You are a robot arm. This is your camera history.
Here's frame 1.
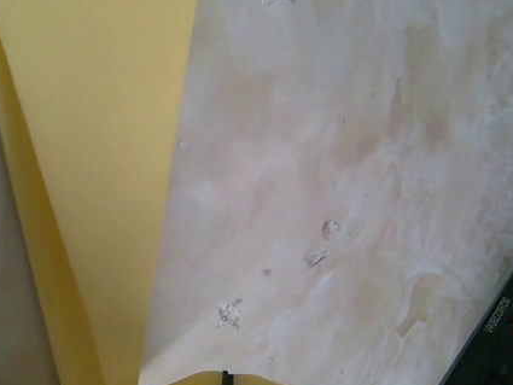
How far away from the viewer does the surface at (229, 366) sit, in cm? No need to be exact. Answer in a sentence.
From where the picture was taken, the surface at (229, 366) is about 12 cm away.
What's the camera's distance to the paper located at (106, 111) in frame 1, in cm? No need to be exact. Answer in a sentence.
From the lens, the paper located at (106, 111) in frame 1 is about 8 cm away.
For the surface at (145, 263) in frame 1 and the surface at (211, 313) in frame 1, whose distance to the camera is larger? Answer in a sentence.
Of the pair the surface at (145, 263) in frame 1 and the surface at (211, 313) in frame 1, the one farther out is the surface at (211, 313) in frame 1.
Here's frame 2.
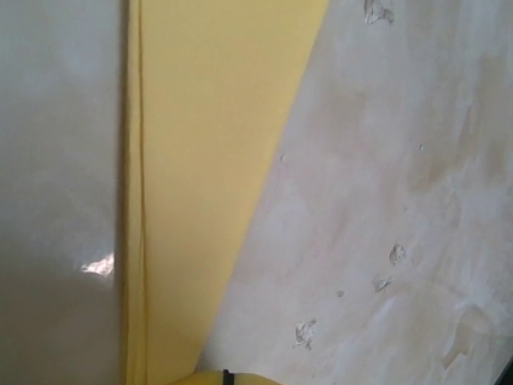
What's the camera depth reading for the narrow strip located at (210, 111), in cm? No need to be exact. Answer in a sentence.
The distance between the lens and the narrow strip located at (210, 111) is 8 cm.
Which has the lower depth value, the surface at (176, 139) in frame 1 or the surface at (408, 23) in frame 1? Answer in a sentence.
Of the surface at (176, 139) in frame 1 and the surface at (408, 23) in frame 1, the camera is closer to the surface at (176, 139) in frame 1.
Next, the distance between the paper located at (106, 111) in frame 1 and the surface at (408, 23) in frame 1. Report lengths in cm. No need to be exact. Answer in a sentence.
Between the paper located at (106, 111) in frame 1 and the surface at (408, 23) in frame 1, the distance is 13 cm.
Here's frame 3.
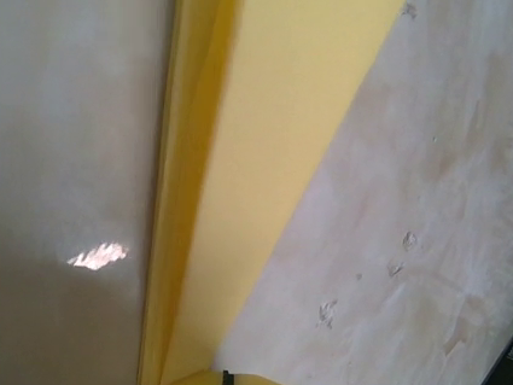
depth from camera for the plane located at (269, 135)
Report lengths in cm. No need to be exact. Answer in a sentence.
Relative to the camera, the plane located at (269, 135) sits at a depth of 8 cm.
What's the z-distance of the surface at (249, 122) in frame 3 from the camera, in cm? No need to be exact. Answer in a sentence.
The distance from the camera to the surface at (249, 122) in frame 3 is 7 cm.
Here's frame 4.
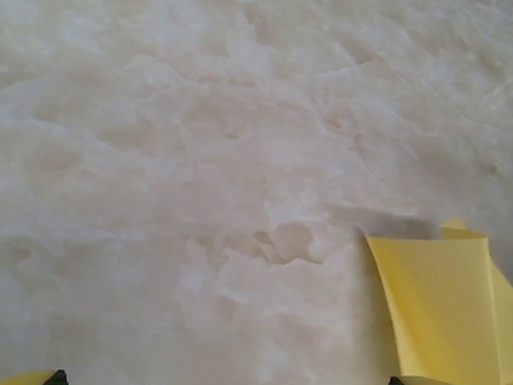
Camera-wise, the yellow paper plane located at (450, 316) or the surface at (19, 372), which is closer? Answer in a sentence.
Looking at the yellow paper plane located at (450, 316) and the surface at (19, 372), the camera sits closer to the surface at (19, 372).
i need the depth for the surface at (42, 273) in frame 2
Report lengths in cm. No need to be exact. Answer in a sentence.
Relative to the camera, the surface at (42, 273) in frame 2 sits at a depth of 6 cm.
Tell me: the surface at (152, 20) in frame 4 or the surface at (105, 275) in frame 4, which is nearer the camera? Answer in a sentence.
In the comparison between the surface at (152, 20) in frame 4 and the surface at (105, 275) in frame 4, the closer to the camera is the surface at (105, 275) in frame 4.
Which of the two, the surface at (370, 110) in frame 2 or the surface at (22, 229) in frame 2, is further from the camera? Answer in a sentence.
Between the surface at (370, 110) in frame 2 and the surface at (22, 229) in frame 2, the object deeper in the scene is the surface at (370, 110) in frame 2.
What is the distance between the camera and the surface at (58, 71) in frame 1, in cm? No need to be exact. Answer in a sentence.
The range from the camera to the surface at (58, 71) in frame 1 is 7 cm.
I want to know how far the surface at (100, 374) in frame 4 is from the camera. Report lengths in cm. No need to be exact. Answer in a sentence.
From the lens, the surface at (100, 374) in frame 4 is about 21 cm away.
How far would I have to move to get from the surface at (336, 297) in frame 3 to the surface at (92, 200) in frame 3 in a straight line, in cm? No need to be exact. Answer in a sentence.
The straight-line distance between the surface at (336, 297) in frame 3 and the surface at (92, 200) in frame 3 is 8 cm.
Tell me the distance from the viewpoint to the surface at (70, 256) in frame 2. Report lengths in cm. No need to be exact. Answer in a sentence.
From the lens, the surface at (70, 256) in frame 2 is about 7 cm away.
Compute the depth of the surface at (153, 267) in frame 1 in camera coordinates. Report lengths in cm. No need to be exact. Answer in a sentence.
The distance between the lens and the surface at (153, 267) in frame 1 is 9 cm.
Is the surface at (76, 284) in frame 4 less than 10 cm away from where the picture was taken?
No
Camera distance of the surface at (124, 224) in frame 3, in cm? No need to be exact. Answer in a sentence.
From the look of it, the surface at (124, 224) in frame 3 is 7 cm from the camera.
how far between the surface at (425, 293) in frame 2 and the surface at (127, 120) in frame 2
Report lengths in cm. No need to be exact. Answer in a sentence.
The distance separating the surface at (425, 293) in frame 2 and the surface at (127, 120) in frame 2 is roughly 14 cm.
